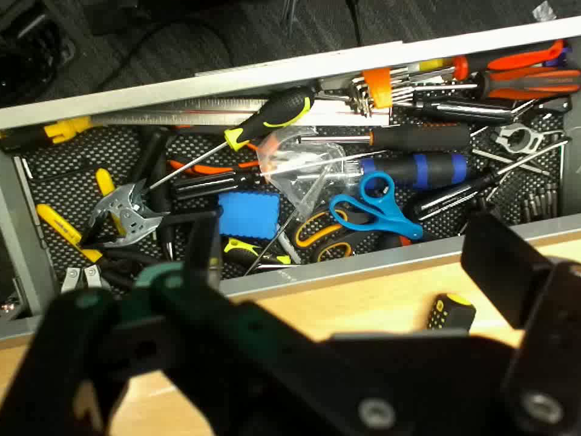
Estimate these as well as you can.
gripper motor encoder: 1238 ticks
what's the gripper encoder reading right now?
The gripper motor encoder reads 1238 ticks.

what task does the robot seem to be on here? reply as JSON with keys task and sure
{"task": "picking from or placing into a drawer of tools", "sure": false}

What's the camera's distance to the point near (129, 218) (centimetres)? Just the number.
46

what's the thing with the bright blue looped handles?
It's a pair of scissors.

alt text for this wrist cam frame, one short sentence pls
A robot gripper hovers over an open drawer packed with assorted hand tools.

